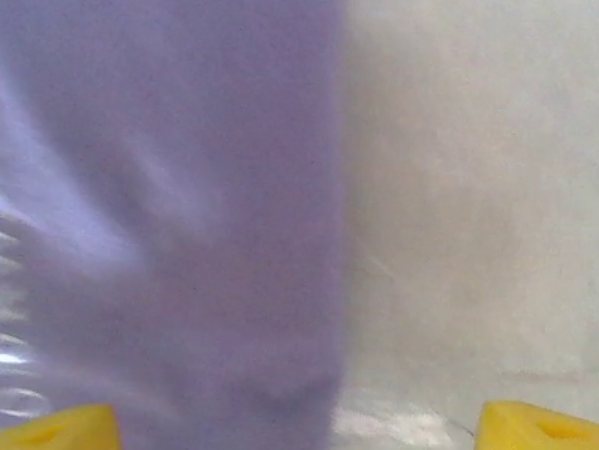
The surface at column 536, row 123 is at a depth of 117mm.
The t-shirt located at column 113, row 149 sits 121mm from the camera.
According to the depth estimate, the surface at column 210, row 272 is 128mm from the camera.
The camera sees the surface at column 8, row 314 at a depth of 131mm.
